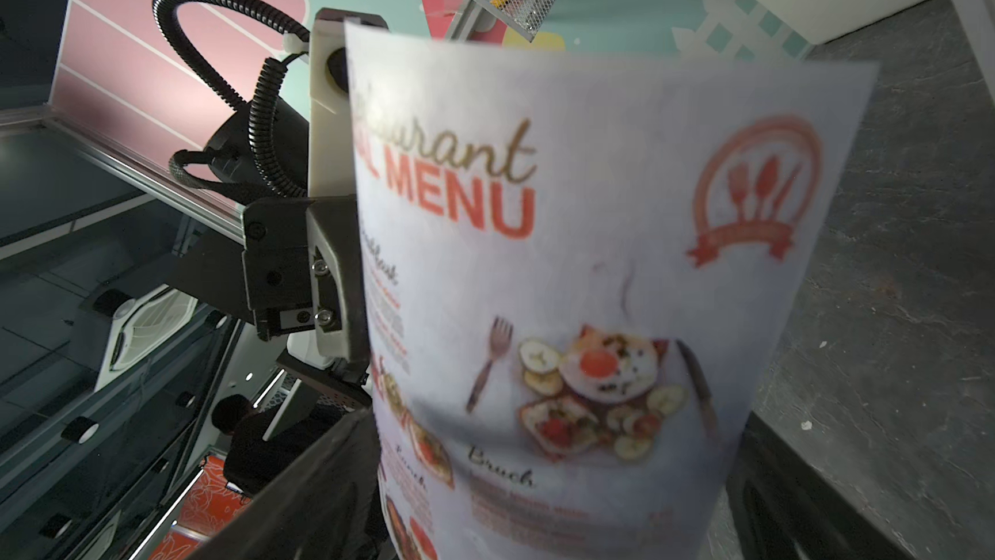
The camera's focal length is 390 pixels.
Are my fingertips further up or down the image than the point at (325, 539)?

up

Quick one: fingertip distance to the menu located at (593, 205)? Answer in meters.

approx 0.068 m

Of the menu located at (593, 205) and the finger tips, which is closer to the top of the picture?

the menu located at (593, 205)

